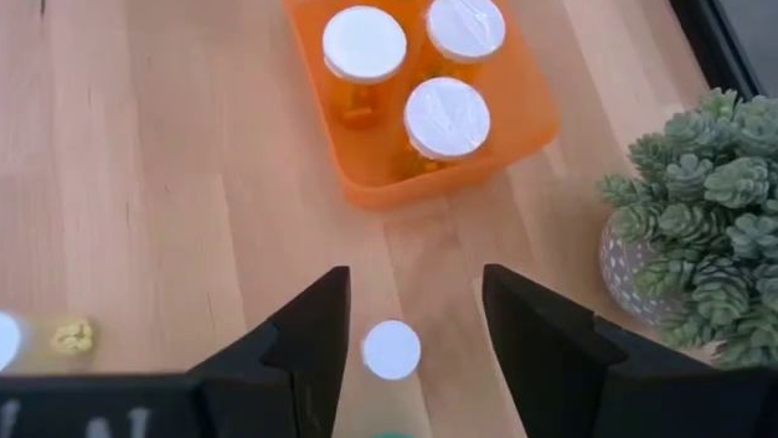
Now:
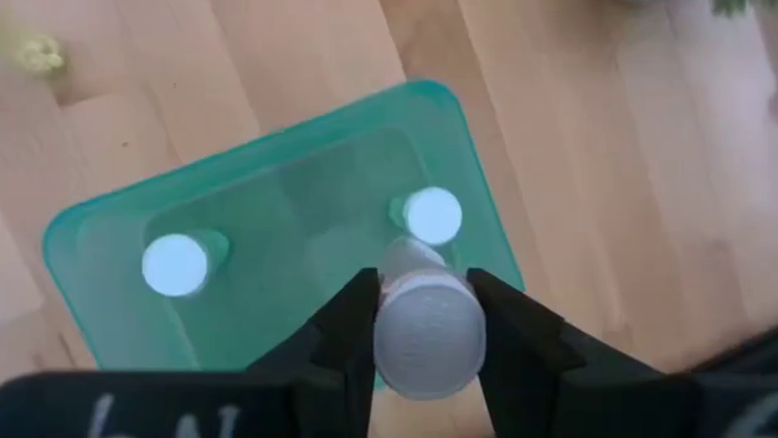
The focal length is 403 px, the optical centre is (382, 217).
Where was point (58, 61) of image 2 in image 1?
[87, 346]
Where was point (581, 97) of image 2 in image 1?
hidden
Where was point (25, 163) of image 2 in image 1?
out of view
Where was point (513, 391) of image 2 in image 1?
on the gripper
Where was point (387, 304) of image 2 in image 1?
moved
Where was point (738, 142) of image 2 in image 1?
out of view
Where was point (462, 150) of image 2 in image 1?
out of view
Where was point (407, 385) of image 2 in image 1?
moved
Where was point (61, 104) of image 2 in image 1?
hidden
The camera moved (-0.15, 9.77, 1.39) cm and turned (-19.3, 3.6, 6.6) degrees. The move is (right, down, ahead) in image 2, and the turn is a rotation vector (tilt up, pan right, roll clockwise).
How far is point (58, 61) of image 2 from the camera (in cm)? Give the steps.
In image 1: (87, 346)
Lens distortion: small
With the camera's turn undone = (87, 346) rotated by (19.3, -3.6, -6.6) degrees = (76, 242)
Disparity in y = 242 - 61 = 181 px
Pixels from centre = 242 - 217 = 25 px
Depth = (focal length · move down - pixels from centre · move ahead) / disparity = (403 · 9.77 - 25 · 1.39) / 181 = (3937.31 - 34.75) / 181 = 3902.56 / 181 = 21.6 cm
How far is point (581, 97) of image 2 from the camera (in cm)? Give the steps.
In image 1: hidden, so can't triangulate
Estimated depth ≈ 27.0 cm
